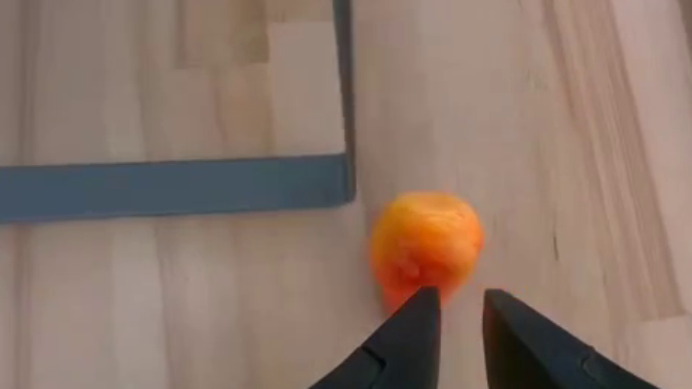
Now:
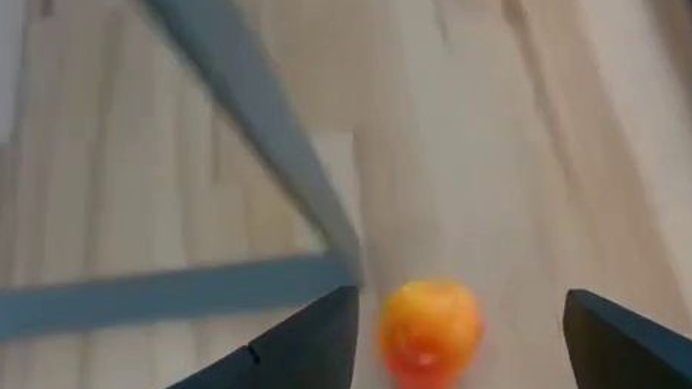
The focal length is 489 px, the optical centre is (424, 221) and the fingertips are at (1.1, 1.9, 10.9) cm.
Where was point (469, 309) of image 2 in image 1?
[472, 225]
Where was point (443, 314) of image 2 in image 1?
[445, 231]
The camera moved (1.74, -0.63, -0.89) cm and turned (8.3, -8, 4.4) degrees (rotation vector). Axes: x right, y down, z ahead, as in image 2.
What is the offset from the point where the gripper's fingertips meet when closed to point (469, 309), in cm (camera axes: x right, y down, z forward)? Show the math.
Same point in image 1: (472, 225)
Lens distortion: small
Without the rotation = (472, 225) rotated by (-8.3, 8, -4.4) degrees = (546, 291)
Parallax in x = 546 - 469 = 77 px
Pixels from centre = 546 - 424 = 122 px
Depth = (focal length · move right - pixels from centre · move ahead) / parallax = (489 · 1.74 - 122 · (-0.89)) / 77 = (850.86 - (-108.58)) / 77 = 959.44 / 77 = 12.5 cm
Right of the camera = (x - centre x) · depth / focal length = (469 - 424) · 12.5 / 489 = 1.2 cm
Down from the camera = (y - centre y) · depth / focal length = (309 - 221) · 12.5 / 489 = 2.2 cm
Offset = (right, down, depth) - fingertips = (1.2, 2.2, 12.5) - (1.1, 1.9, 10.9) = (0.1, 0.3, 1.6) cm
If I closed now, would that point be between the fingertips? maybe
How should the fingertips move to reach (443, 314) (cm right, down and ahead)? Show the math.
Same point in image 1: (445, 231)
Lens distortion: small
Without the rotation = (445, 231) rotated by (-8.3, 8, -4.4) degrees = (519, 299)
Parallax in x = 519 - 443 = 76 px
Pixels from centre = 519 - 424 = 95 px
Depth = (focal length · move right - pixels from centre · move ahead) / parallax = (489 · 1.74 - 95 · (-0.89)) / 76 = (850.86 - (-84.55)) / 76 = 935.41 / 76 = 12.3 cm
Right of the camera = (x - centre x) · depth / focal length = (443 - 424) · 12.3 / 489 = 0.5 cm
Down from the camera = (y - centre y) · depth / focal length = (314 - 221) · 12.3 / 489 = 2.3 cm
Offset = (right, down, depth) - fingertips = (0.5, 2.3, 12.3) - (1.1, 1.9, 10.9) = (-0.6, 0.4, 1.4) cm
If I closed now, would that point be between the fingertips? maybe
